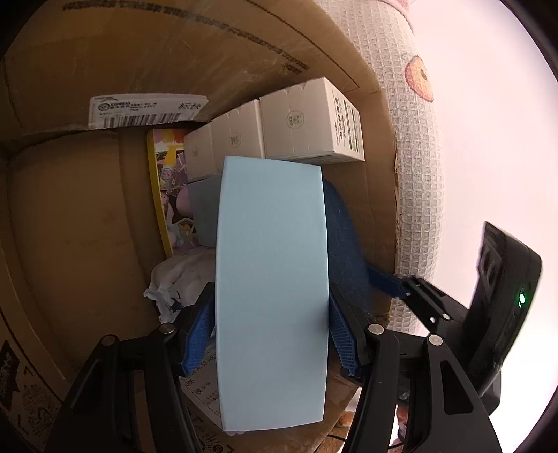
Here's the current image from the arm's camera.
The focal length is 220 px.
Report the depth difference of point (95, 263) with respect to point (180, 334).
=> 65 millimeters
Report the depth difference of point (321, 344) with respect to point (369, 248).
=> -112 millimeters
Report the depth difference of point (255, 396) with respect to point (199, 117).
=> -61 millimeters
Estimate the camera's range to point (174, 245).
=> 185 millimeters
